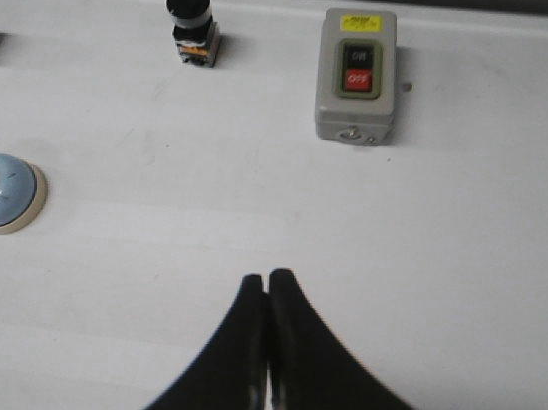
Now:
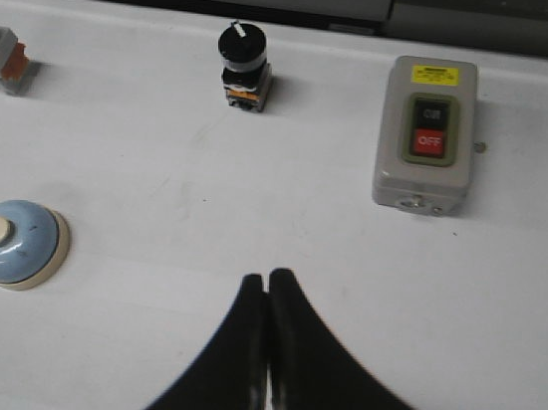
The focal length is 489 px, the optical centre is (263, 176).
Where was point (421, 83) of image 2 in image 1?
[349, 30]
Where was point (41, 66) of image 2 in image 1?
[4, 36]
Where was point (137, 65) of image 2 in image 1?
[95, 31]
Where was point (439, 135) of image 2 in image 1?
[366, 73]
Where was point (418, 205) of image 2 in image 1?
[355, 136]
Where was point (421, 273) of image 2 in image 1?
[358, 192]
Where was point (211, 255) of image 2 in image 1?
[177, 192]
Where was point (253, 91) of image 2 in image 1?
[203, 45]
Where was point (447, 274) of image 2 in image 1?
[380, 191]
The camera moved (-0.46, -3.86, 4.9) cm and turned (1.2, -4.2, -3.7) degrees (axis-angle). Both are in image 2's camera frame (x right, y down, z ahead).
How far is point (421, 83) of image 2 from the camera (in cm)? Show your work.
In image 1: (349, 30)
Lens distortion: small
Without the rotation = (349, 30) rotated by (-1.2, 4.2, 3.7) degrees = (395, 46)
Parallax in y = 46 − 83 = -37 px
Pixels from centre = 46 − 176 = -130 px
Depth = (focal length × move down − pixels from centre × move ahead) ÷ parallax = (489 × (-3.86) − (-130) × 4.9) ÷ (-37) = (-1887.54 − (-637)) ÷ (-37) = -1250.54 ÷ (-37) = 33.8 cm
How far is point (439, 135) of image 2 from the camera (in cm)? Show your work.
In image 1: (366, 73)
Lens distortion: small
Without the rotation = (366, 73) rotated by (-1.2, 4.2, 3.7) degrees = (410, 90)
Parallax in y = 90 − 135 = -45 px
Pixels from centre = 90 − 176 = -86 px
Depth = (focal length × move down − pixels from centre × move ahead) ÷ parallax = (489 × (-3.86) − (-86) × 4.9) ÷ (-45) = (-1887.54 − (-421.4)) ÷ (-45) = -1466.14 ÷ (-45) = 32.6 cm
